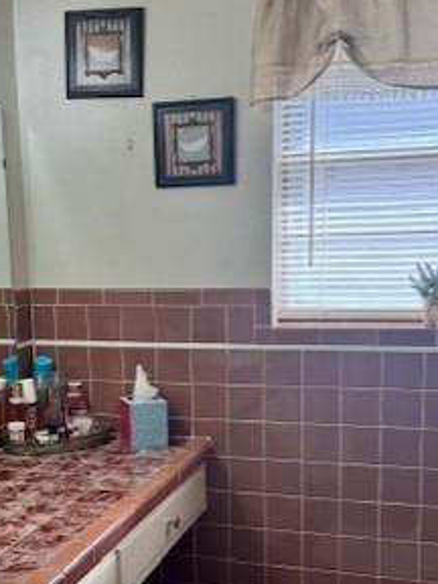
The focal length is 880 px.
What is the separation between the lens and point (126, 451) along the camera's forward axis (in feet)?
8.13

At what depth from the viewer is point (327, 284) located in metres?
2.57

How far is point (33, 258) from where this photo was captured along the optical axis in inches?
108

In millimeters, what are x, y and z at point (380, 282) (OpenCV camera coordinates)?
(452, -20, 2534)

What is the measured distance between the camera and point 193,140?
2.59m

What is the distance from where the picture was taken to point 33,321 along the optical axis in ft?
8.95

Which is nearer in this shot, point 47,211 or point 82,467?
point 82,467

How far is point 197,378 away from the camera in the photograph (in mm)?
2625

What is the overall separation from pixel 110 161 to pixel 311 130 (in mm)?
593

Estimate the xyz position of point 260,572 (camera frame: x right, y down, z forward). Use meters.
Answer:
(0.13, 0.86, 2.62)

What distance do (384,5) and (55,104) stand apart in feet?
3.21

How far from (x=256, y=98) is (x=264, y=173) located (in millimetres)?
244

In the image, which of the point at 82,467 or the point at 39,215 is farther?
the point at 39,215

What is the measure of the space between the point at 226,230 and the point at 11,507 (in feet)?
3.46

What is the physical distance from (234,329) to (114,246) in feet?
1.46

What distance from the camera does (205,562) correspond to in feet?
8.68

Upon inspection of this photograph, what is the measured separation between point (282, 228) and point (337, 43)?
509mm

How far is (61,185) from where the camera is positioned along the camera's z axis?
269 centimetres

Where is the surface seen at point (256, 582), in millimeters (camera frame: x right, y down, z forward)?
(117, 892, 2619)

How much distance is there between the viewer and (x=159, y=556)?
84.9 inches
